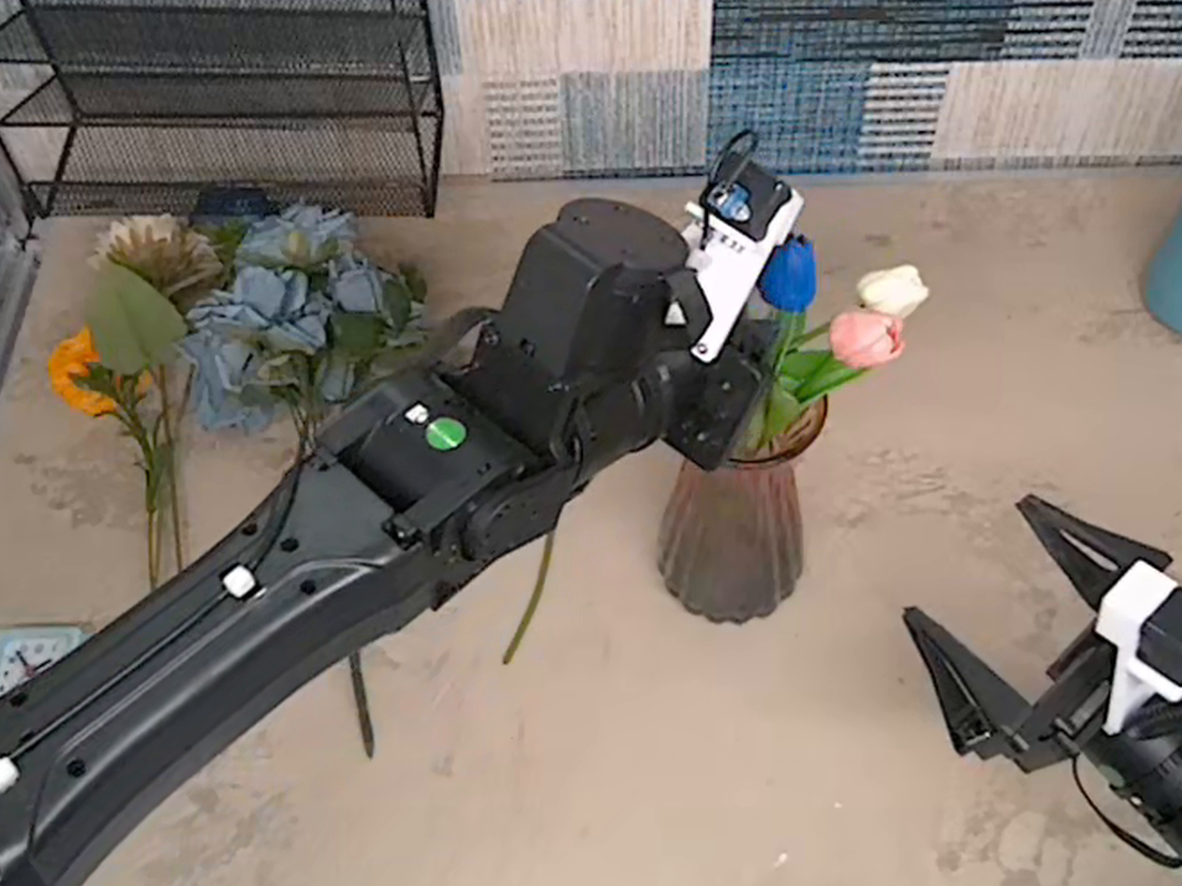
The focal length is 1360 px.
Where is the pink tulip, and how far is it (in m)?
(858, 339), 0.749 m
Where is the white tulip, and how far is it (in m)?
(894, 289), 0.839 m
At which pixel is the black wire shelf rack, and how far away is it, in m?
(133, 0), 1.123 m
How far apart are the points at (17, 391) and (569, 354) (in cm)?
72.9
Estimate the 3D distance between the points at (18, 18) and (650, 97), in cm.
52.3
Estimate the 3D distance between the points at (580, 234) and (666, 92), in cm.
68.7
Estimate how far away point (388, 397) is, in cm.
54.0
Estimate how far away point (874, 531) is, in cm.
101.3
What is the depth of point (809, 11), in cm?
115.2
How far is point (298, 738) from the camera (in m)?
0.91
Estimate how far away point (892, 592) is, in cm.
97.6
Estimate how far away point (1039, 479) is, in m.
1.04
